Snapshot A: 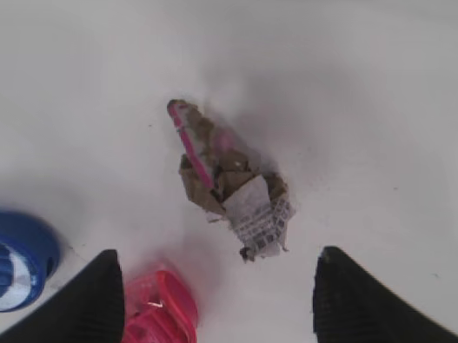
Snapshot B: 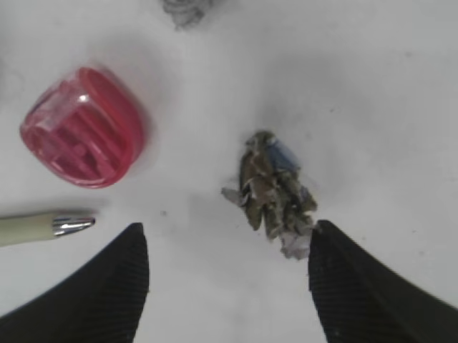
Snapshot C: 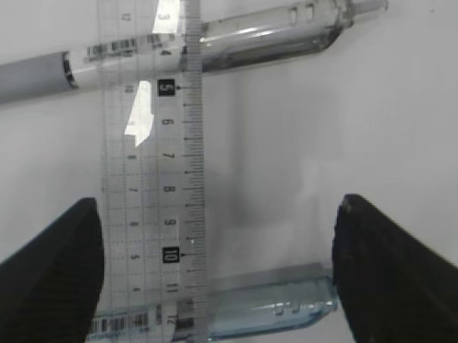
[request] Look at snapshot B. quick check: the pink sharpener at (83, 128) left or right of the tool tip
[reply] Left
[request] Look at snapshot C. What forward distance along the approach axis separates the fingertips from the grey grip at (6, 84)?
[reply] 2.4 cm
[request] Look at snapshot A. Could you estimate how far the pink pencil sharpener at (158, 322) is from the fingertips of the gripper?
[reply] 6.8 cm
